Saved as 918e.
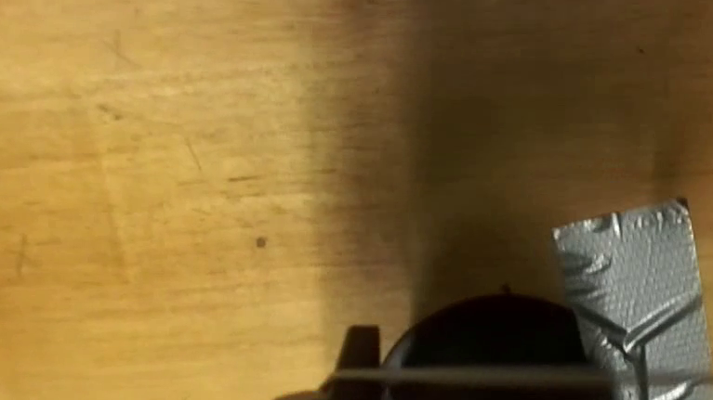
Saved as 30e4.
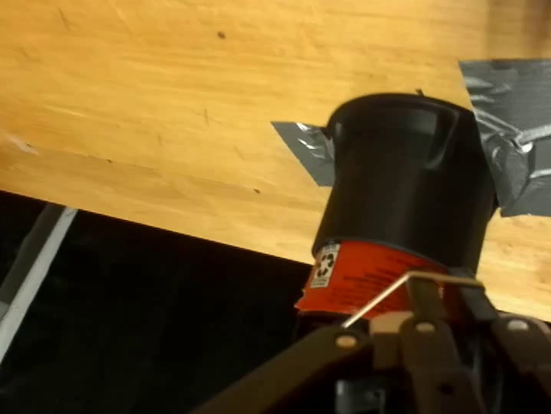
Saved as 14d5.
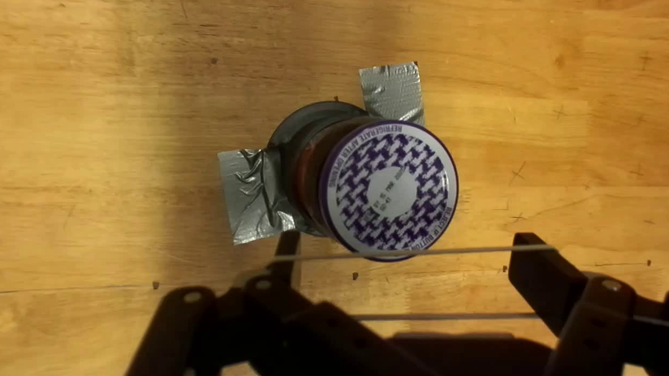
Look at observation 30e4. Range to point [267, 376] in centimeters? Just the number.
10.7

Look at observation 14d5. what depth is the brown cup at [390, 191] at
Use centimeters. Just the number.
17.7

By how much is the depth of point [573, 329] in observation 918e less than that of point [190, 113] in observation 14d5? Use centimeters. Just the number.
3.7

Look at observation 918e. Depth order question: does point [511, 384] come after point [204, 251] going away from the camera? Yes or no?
No.

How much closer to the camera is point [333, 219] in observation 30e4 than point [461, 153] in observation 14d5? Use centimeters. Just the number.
6.6

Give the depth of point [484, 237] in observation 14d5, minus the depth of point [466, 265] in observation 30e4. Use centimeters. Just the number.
9.5

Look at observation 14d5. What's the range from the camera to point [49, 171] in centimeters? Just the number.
26.6

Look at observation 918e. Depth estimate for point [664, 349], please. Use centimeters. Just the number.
24.3

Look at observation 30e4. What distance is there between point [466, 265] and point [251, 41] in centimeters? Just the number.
14.1

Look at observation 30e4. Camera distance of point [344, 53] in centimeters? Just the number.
23.7

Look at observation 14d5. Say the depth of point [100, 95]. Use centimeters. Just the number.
26.4

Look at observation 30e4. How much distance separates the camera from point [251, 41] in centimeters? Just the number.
25.4

